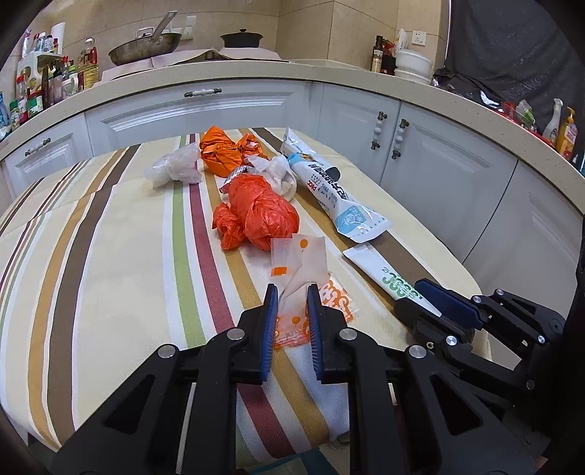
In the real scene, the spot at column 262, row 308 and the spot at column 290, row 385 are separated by 45mm, point to point.
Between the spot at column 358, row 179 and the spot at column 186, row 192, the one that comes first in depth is the spot at column 186, row 192.
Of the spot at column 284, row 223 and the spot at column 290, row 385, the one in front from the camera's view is the spot at column 290, row 385.
